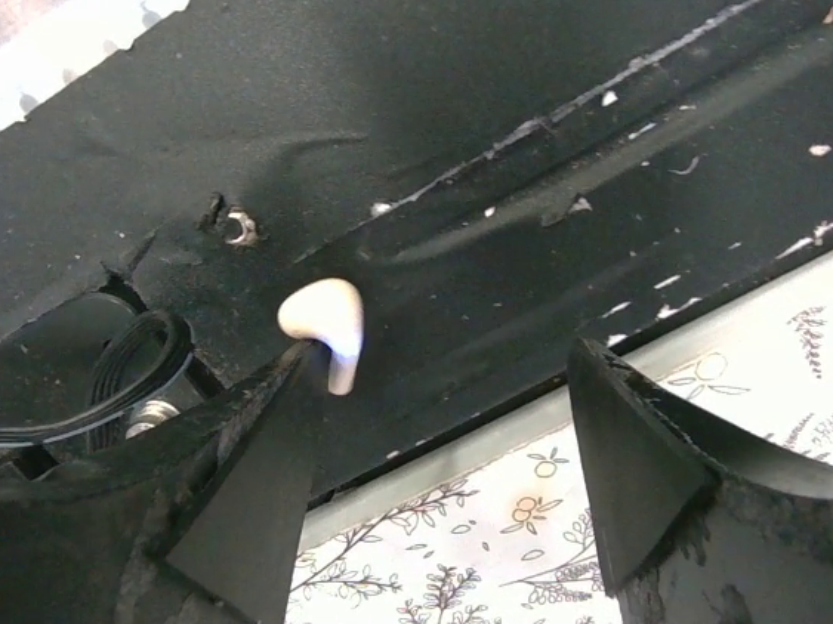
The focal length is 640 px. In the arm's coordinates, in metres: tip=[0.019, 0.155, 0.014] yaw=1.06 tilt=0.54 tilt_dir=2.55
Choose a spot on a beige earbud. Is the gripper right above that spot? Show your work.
Beige earbud: at (323, 309)
Spot straight below the gripper: (443, 336)
Error right in the picture ≈ -0.027 m
Error up in the picture ≈ 0.010 m
Picture right, in the arm's axes = (cos(yaw), sin(yaw)) = (cos(1.06), sin(1.06)) = (0.489, 0.872)
Picture up, in the arm's axes = (-sin(yaw), cos(yaw)) = (-0.872, 0.489)
Move = error right × picture right + error up × picture up = -0.027 × (0.489, 0.872) + 0.010 × (-0.872, 0.489) = (-0.022, -0.019) m
New position = tip + move = (0.019, 0.155) + (-0.022, -0.019) = (-0.003, 0.136) m
Length of the move = √((-0.022)² + (-0.019)²) = 0.029 m
Lined up (within 0.02 m)? 0.029 ≥ 0.02, so no
